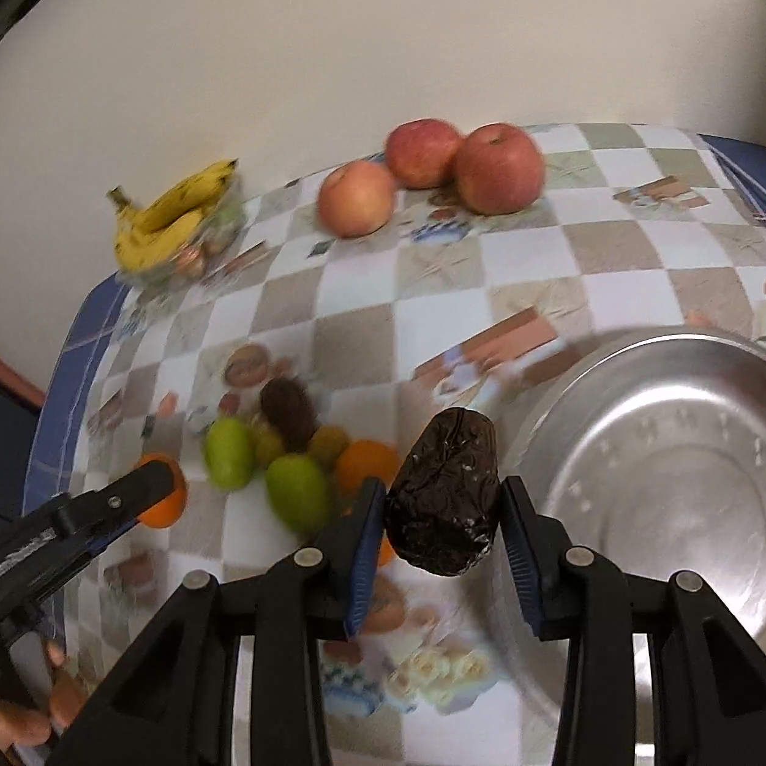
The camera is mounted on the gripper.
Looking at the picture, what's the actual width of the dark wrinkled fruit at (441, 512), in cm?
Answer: 3.2 cm
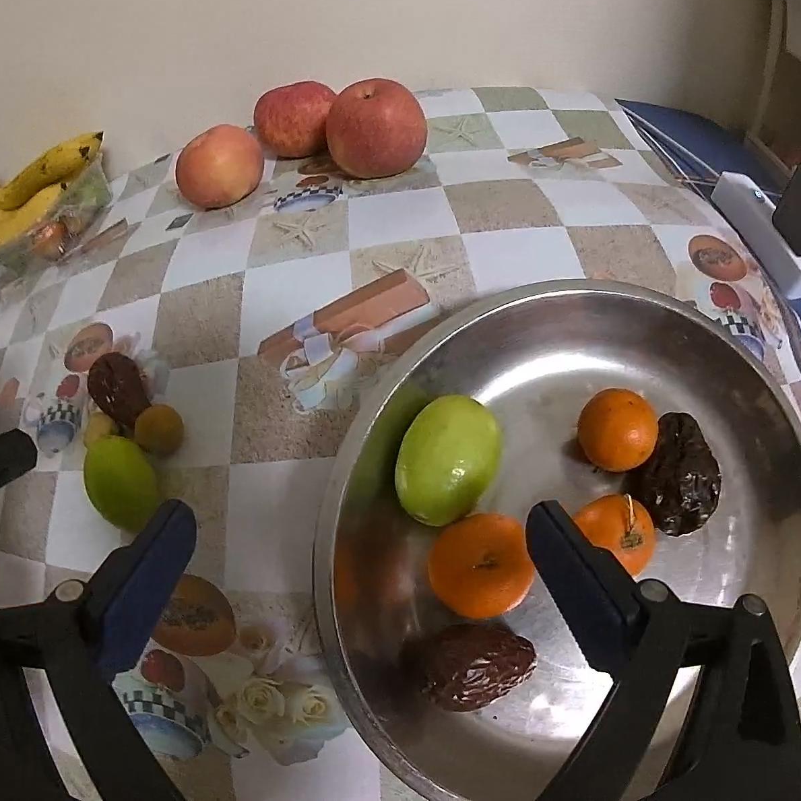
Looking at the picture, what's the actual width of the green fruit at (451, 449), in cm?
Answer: 3.6 cm
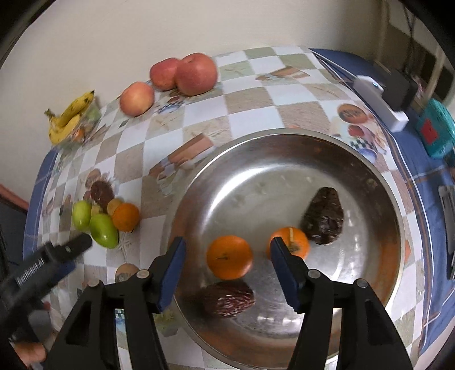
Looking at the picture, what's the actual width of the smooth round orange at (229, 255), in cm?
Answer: 3.8 cm
